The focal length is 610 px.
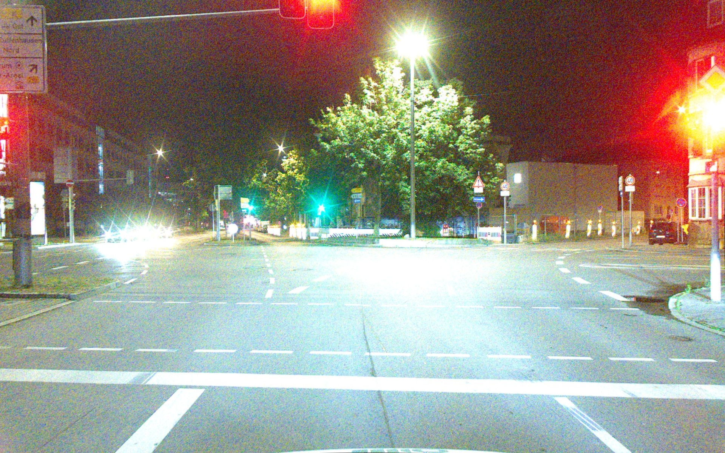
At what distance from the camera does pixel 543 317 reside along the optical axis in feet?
32.8

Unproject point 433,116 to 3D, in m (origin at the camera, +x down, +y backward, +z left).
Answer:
(-7.38, -44.31, -4.73)

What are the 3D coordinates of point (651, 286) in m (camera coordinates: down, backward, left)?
(1.41, -14.19, -6.60)

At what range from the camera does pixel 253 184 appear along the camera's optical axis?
6267 centimetres

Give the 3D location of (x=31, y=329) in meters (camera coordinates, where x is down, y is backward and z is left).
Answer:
(1.46, -8.76, 4.83)

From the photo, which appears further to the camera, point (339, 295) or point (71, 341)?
point (339, 295)

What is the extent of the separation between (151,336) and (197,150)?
53.3 metres

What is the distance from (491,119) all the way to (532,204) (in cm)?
3039

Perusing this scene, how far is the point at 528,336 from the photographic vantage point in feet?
27.0

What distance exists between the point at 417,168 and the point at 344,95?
8.03m

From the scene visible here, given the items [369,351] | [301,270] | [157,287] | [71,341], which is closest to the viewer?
[369,351]

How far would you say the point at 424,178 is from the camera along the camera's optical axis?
45.8m

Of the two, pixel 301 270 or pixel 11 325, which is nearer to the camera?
pixel 11 325

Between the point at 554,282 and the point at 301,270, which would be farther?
the point at 301,270

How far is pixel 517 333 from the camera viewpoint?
8587mm

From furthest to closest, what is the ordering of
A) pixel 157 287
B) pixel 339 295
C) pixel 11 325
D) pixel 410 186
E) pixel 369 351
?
pixel 410 186, pixel 157 287, pixel 339 295, pixel 11 325, pixel 369 351

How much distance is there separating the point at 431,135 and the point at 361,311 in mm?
32103

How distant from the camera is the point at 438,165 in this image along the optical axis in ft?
140

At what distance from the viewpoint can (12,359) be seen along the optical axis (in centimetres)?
687

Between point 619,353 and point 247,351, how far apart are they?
4436 millimetres

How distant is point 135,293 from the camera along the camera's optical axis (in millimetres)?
13448

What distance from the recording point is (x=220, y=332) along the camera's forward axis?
856 centimetres

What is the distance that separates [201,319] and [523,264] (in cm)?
1388
